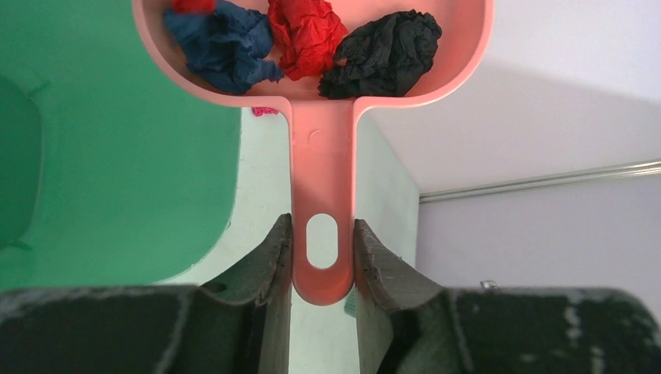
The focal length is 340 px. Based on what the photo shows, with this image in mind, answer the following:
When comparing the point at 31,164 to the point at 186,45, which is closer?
the point at 186,45

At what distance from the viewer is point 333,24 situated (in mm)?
145

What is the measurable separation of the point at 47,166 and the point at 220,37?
295 millimetres

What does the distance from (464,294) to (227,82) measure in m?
0.135

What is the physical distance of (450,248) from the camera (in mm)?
1091

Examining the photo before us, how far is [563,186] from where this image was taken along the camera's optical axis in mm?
1001

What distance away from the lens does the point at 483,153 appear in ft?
3.221

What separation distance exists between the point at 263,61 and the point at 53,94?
290 millimetres

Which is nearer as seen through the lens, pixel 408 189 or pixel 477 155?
pixel 477 155

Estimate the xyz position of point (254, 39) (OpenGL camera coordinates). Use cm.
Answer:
(-3.3, 6.3, -14.1)

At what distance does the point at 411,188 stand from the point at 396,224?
0.663ft

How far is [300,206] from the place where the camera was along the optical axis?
133 millimetres

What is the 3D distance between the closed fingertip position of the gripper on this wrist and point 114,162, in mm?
212

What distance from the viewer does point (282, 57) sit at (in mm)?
151

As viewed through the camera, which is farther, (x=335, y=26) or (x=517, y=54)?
(x=517, y=54)

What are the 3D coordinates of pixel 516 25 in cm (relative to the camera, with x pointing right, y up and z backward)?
(36.2, 32.1, -65.3)

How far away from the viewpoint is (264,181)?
0.568 m

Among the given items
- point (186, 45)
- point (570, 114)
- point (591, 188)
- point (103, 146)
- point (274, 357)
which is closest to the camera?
point (274, 357)

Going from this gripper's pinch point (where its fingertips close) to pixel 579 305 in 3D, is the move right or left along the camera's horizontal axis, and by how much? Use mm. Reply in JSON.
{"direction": "right", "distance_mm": 27}

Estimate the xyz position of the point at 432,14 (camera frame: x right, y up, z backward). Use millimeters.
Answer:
(46, 79, -152)

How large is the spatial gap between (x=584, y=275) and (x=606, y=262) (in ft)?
0.201

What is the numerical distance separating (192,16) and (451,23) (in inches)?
4.37

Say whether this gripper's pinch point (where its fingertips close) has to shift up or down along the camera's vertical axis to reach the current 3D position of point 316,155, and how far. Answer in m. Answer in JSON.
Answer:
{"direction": "up", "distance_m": 0.031}

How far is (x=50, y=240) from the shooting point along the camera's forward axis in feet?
0.967

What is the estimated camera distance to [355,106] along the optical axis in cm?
12.6

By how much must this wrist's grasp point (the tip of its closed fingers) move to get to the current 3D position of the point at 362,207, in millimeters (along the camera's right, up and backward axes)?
(76, -30, -687)

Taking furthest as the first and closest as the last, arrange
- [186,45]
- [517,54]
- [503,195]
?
[503,195]
[517,54]
[186,45]
